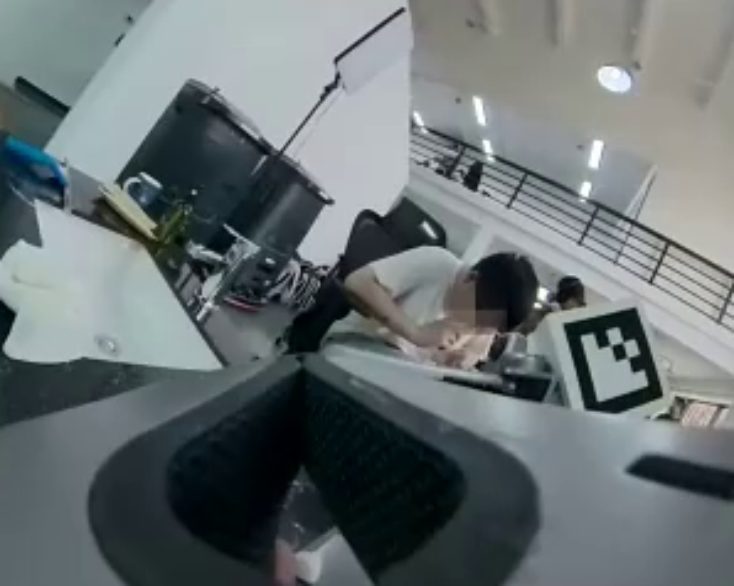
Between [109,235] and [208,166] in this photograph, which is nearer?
[109,235]

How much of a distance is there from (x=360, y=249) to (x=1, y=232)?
129.8 centimetres

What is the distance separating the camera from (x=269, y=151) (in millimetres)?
1763

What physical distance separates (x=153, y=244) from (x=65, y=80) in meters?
4.24

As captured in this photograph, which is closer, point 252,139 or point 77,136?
point 77,136

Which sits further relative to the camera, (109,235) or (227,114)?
(227,114)

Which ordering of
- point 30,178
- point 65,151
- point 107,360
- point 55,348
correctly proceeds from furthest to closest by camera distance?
point 65,151, point 30,178, point 107,360, point 55,348

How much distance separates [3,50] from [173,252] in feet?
13.68

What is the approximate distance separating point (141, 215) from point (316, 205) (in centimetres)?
180.8

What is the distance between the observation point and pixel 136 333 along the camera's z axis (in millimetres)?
520

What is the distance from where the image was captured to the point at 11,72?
235.6 centimetres

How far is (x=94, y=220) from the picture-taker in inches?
26.54

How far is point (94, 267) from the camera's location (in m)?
0.56

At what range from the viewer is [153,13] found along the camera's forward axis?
0.97 metres

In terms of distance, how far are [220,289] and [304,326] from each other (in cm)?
73.3

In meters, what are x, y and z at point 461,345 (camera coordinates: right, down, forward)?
(0.309, 0.178, 1.273)

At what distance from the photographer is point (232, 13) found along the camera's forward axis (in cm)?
115.3

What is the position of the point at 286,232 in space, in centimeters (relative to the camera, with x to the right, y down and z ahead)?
(-54.1, -40.1, 248.2)

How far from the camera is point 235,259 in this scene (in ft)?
2.45

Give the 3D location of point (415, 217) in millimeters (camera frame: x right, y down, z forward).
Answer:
(222, -331, 1677)

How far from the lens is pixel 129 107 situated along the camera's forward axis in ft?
3.52

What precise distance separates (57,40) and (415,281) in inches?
180.61

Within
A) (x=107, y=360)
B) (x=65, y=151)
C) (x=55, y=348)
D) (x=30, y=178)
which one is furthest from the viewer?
(x=65, y=151)
